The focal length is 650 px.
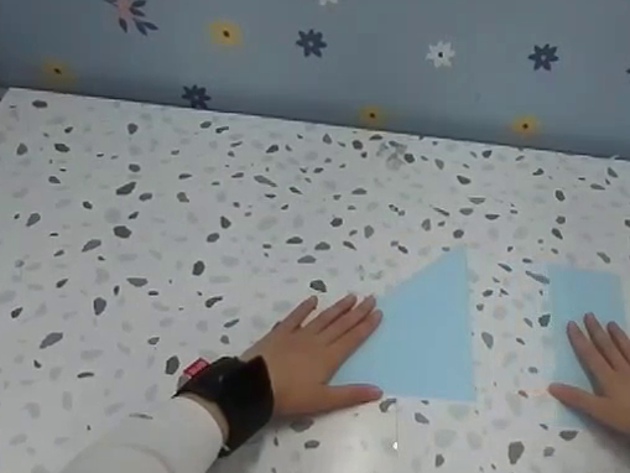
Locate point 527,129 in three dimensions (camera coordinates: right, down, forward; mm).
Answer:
(297, -150, 888)

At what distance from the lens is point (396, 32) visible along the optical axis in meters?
0.811

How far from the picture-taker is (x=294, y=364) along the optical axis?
23.58 inches

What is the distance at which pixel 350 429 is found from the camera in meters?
0.591

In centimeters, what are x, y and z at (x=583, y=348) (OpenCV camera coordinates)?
(28.0, 11.7, 65.1)

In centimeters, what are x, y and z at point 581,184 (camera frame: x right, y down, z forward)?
(35.6, -7.0, 83.7)

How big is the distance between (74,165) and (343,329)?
388 mm

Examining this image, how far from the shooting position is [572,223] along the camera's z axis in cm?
78.7

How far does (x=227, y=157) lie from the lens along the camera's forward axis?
83.6 cm

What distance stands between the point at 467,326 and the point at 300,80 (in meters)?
0.402

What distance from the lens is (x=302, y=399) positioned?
586 mm

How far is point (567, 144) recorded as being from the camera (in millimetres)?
892

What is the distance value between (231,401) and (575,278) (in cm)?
43.7

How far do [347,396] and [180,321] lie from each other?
0.614 ft

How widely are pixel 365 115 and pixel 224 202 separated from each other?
24.4cm

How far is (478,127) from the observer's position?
88.8 centimetres

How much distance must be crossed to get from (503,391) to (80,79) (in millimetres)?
663

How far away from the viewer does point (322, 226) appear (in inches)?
29.98
